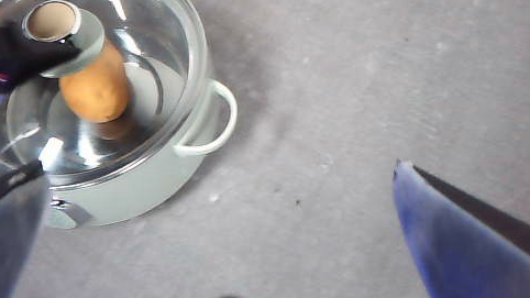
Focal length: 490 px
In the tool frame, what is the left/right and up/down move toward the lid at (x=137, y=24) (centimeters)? left by 8.8 centimeters, then down by 6.4 centimeters
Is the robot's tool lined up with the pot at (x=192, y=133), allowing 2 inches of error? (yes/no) no
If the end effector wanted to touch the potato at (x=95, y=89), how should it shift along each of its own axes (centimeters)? left by 11.9 centimeters, then down by 10.7 centimeters, then forward by 31.3 centimeters
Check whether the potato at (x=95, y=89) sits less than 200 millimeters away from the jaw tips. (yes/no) no
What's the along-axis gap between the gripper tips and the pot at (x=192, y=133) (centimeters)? 26.3 centimeters
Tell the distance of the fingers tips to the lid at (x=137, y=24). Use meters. 0.402 meters
